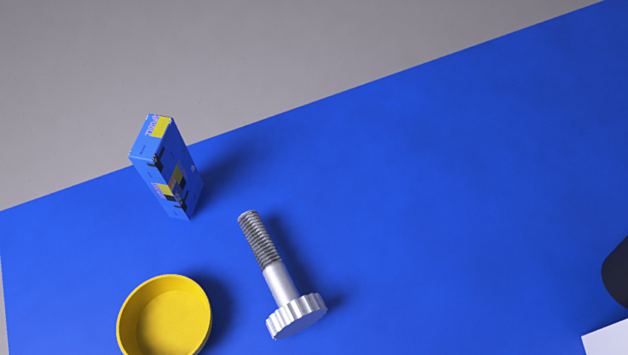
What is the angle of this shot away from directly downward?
30°
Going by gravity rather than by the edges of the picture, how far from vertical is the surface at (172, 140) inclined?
0°
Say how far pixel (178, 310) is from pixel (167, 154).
134 mm
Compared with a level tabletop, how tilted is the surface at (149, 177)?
90°
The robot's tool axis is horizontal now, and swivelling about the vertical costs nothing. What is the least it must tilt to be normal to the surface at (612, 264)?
8°
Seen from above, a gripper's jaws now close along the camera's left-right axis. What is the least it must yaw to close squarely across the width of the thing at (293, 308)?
26°
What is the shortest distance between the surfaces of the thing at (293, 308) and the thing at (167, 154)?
51 mm
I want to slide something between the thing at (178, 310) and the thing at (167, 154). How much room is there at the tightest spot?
60 mm
